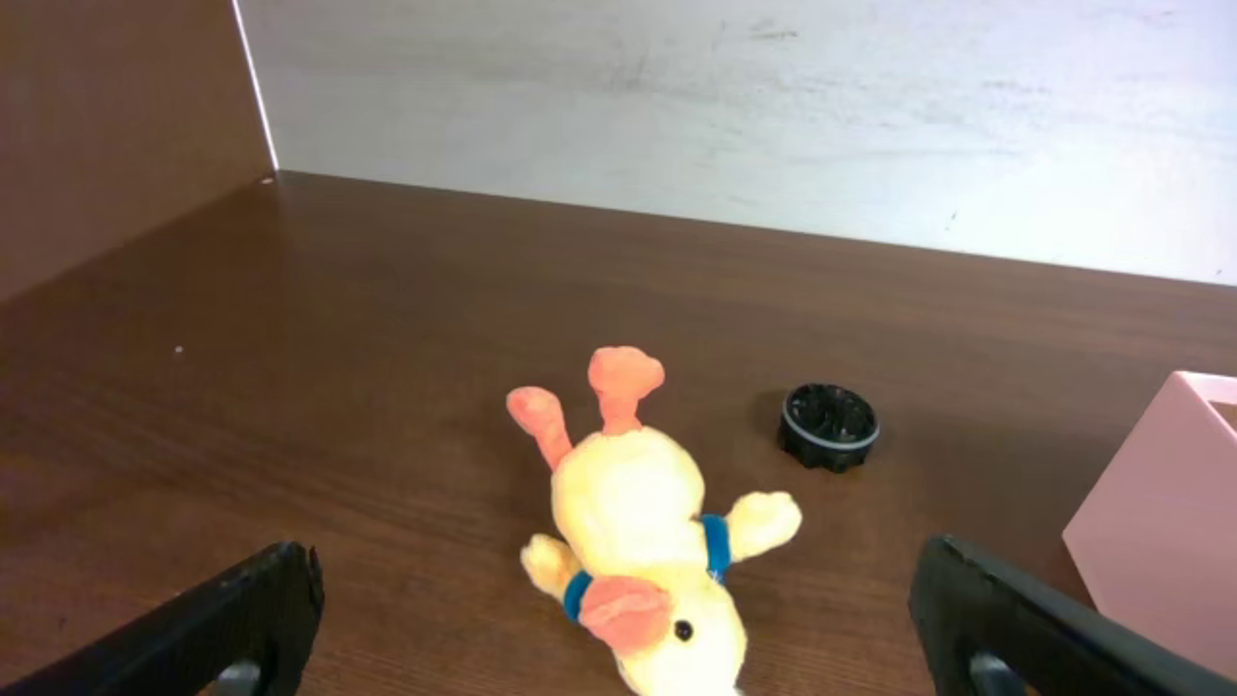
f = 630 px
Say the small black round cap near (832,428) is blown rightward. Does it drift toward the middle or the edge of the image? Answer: the edge
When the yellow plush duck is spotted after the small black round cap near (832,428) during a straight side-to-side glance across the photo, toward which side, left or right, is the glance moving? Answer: left
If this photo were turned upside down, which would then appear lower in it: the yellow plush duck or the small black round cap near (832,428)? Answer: the small black round cap
